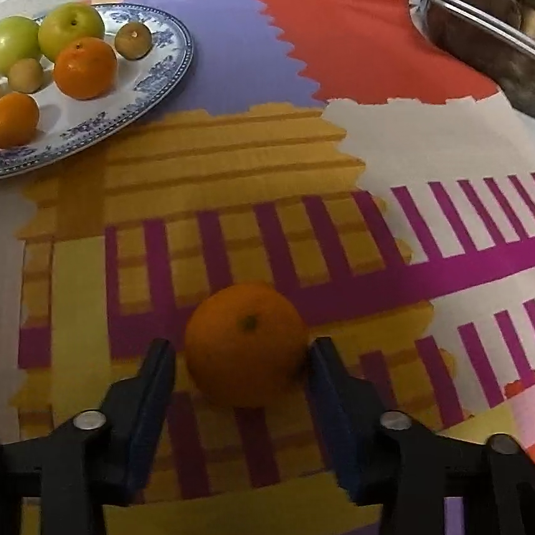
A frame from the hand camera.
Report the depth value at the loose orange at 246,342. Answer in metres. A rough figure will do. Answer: 0.11 metres.
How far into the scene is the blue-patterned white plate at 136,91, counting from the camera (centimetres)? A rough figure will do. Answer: It's about 21 centimetres away.
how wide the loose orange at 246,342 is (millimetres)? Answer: I'd say 40 millimetres.
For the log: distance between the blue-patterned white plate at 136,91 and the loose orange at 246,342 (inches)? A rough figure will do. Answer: It's about 7 inches.
